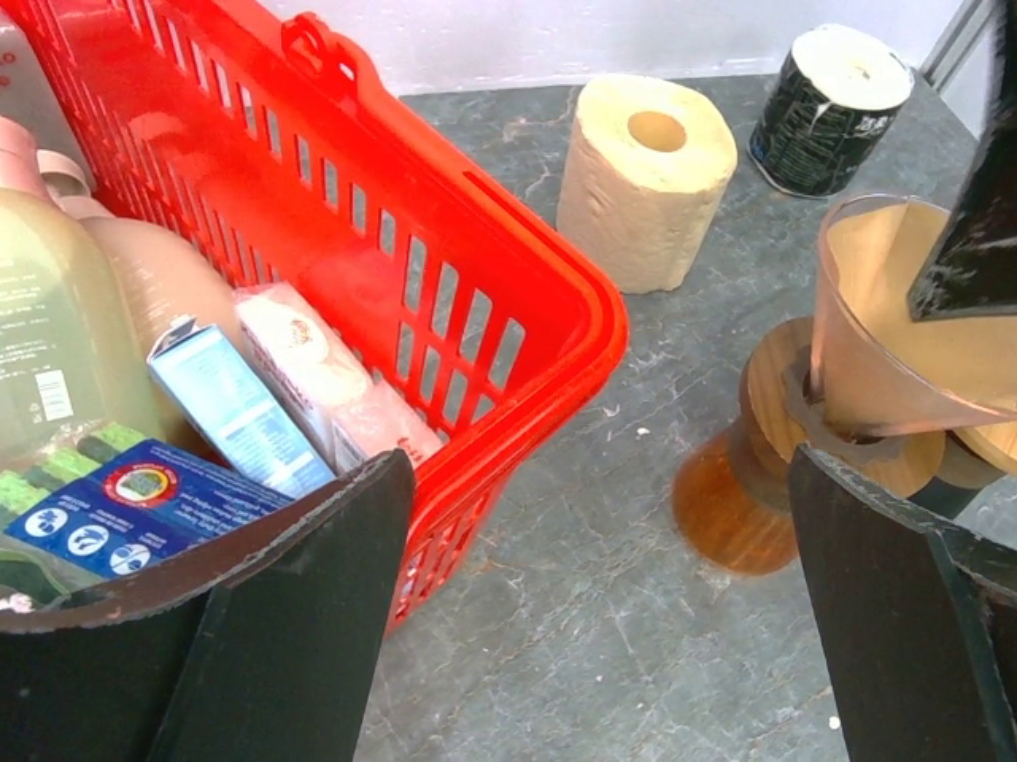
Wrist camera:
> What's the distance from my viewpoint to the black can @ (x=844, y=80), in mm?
539 mm.
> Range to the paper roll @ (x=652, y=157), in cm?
43.6 cm.
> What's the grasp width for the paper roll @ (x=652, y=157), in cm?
10.7 cm.
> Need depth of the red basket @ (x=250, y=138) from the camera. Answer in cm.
27.2 cm.
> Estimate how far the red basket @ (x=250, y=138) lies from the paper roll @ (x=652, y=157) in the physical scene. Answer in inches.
9.5 in.
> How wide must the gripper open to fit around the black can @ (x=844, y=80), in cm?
9.7 cm.
